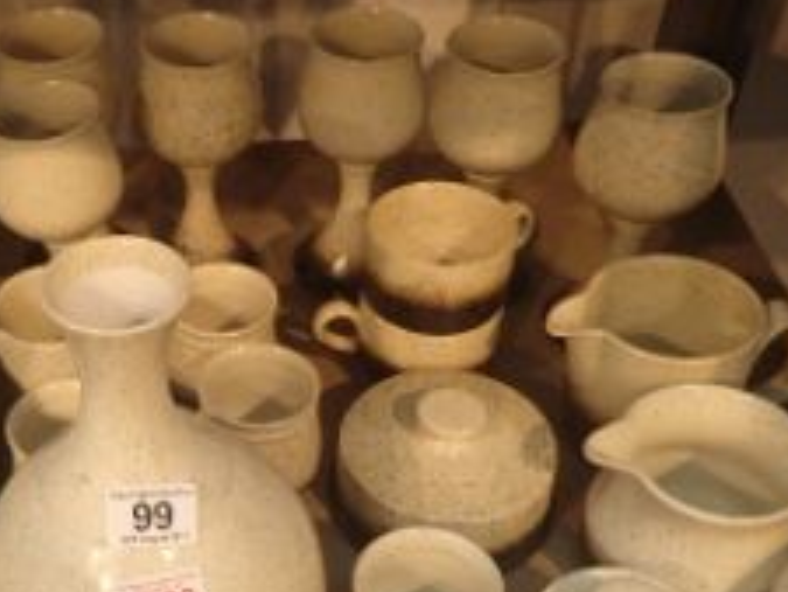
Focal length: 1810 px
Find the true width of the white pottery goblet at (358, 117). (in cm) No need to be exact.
7

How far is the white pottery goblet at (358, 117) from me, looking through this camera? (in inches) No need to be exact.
43

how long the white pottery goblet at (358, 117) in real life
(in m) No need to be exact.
0.16

